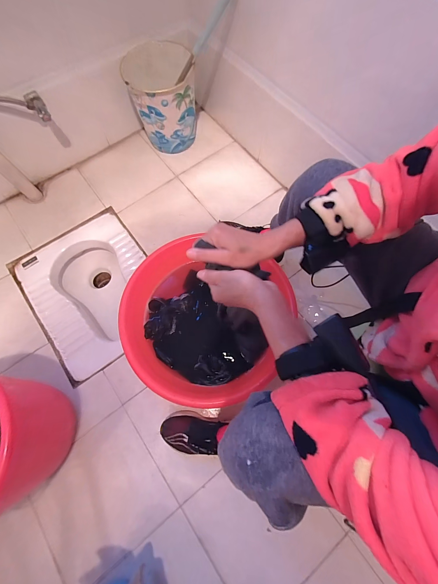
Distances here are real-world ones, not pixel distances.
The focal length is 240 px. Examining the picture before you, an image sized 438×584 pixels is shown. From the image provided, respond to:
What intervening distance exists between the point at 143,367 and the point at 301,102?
869 mm

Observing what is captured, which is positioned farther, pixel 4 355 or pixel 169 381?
pixel 4 355

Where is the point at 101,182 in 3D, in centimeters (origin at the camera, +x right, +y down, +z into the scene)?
(-48.5, -45.3, 100.5)

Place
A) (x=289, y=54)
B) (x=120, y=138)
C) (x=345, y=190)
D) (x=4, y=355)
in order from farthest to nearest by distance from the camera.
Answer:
1. (x=120, y=138)
2. (x=4, y=355)
3. (x=289, y=54)
4. (x=345, y=190)

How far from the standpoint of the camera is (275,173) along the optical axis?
99.5 centimetres

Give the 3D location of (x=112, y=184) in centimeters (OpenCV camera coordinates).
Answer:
(-43.8, -44.3, 100.3)

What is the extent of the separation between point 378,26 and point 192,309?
763 millimetres

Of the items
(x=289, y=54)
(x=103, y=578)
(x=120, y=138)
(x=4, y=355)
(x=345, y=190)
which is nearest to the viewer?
(x=345, y=190)

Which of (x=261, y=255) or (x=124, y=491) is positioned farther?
(x=124, y=491)

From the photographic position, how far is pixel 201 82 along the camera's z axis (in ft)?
3.205

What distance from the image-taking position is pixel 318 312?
0.812 m

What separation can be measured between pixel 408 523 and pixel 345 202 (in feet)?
1.063

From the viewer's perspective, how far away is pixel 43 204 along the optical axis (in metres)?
0.984

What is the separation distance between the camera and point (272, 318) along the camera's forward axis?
29.8 centimetres

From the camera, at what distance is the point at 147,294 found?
731 millimetres

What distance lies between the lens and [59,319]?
2.683 ft

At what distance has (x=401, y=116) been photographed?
56.7 centimetres

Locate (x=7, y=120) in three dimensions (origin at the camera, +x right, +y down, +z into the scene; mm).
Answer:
(-689, -559, 792)

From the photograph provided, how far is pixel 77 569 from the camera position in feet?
1.993

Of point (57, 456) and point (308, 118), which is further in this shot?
point (308, 118)

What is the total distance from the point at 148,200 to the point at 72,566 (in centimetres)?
111.6

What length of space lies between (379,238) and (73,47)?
1.075 metres

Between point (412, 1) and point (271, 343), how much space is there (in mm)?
664
